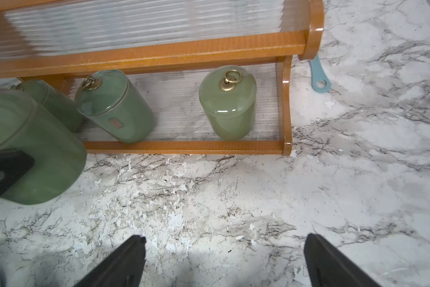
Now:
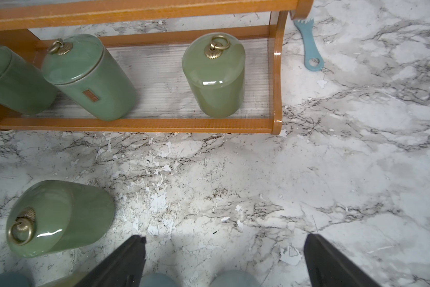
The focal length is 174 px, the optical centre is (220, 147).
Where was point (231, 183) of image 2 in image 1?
[244, 203]
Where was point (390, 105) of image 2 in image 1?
[398, 125]
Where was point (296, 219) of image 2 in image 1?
hidden
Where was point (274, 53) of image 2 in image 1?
[283, 81]
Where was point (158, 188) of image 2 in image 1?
[175, 207]
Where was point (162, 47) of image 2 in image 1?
[177, 72]
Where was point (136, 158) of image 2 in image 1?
[154, 178]
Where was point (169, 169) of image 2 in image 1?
[185, 188]
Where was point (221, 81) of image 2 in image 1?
[234, 110]
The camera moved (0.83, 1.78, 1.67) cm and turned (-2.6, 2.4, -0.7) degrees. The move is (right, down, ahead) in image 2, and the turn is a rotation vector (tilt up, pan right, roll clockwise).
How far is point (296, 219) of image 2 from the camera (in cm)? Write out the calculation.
In image 1: hidden, so can't triangulate
Depth ≈ 22.8 cm
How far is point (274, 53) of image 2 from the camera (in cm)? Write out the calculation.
In image 1: (283, 81)
Lens distortion: small, but non-square pixels can throw off triangulation
Depth ≈ 24.7 cm
